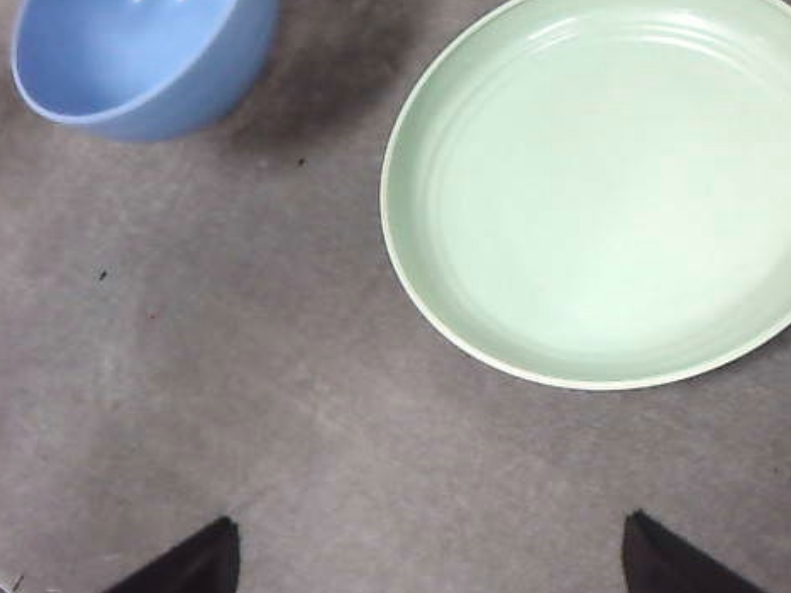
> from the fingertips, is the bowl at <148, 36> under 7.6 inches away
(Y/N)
N.
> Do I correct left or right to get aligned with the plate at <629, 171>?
Right.
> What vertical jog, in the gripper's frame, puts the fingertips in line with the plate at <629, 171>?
Up by 2.5 centimetres.
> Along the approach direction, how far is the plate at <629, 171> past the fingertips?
24.4 centimetres.
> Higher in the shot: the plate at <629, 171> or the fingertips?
The plate at <629, 171>.
